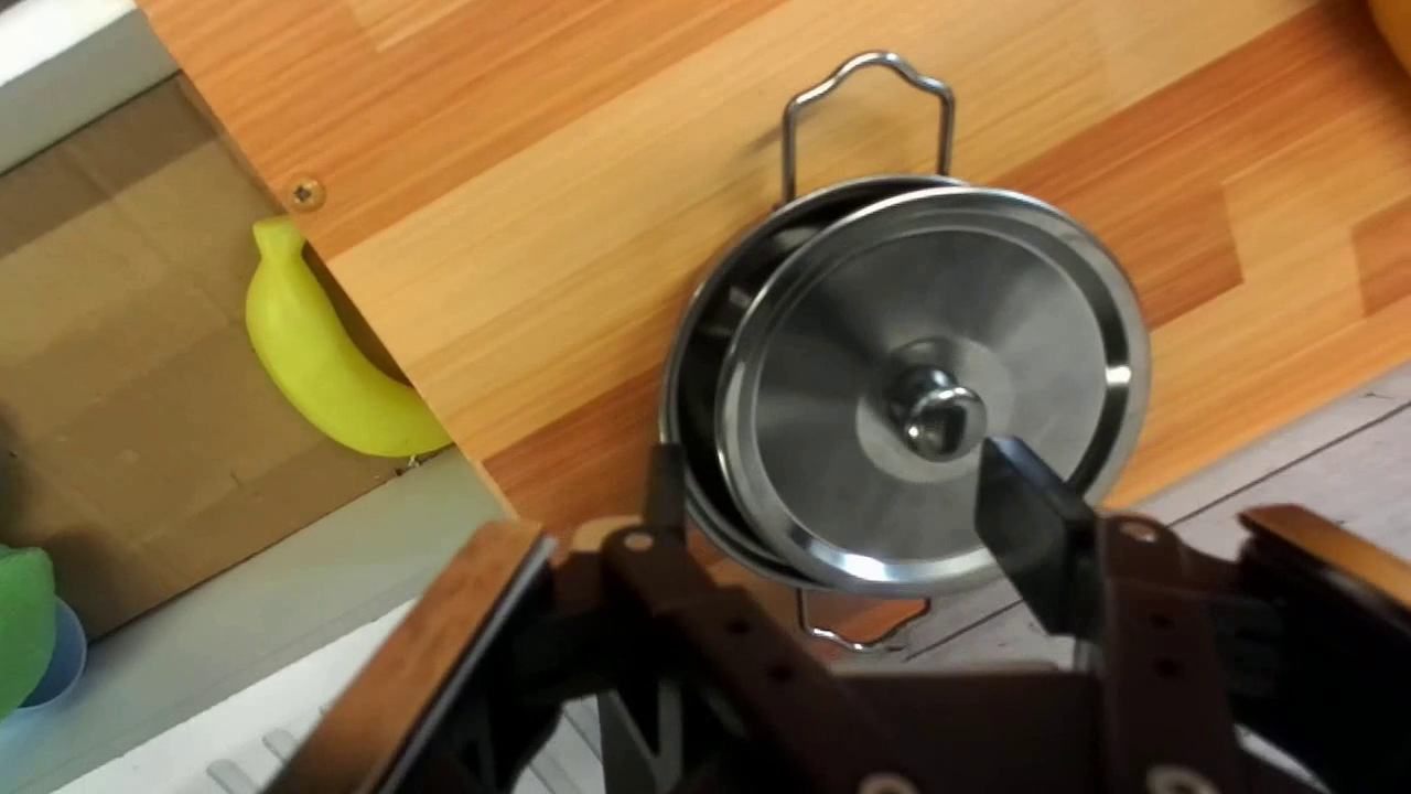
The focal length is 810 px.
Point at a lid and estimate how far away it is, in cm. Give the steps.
Pixel: (943, 332)
Opposite edges: (748, 518), (1110, 256)
Apparent span = √((1110 - 748)² + (518 - 256)²) = 447 px
Real span ≈ 9.5 cm
Distance from the camera = focal length × real span / apparent span = 810 × 9.5 / 447 = 17.2 cm
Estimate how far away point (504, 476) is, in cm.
20.9
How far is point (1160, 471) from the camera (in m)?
0.232
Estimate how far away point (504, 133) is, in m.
0.180
